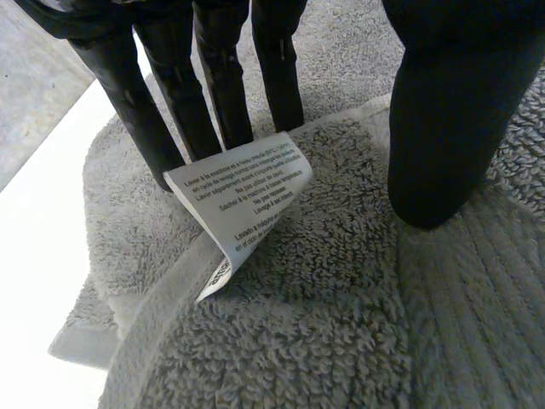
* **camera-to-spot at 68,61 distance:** 20.9 inches.
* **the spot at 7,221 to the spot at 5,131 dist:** 8.0 inches.
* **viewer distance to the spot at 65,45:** 20.7 inches.
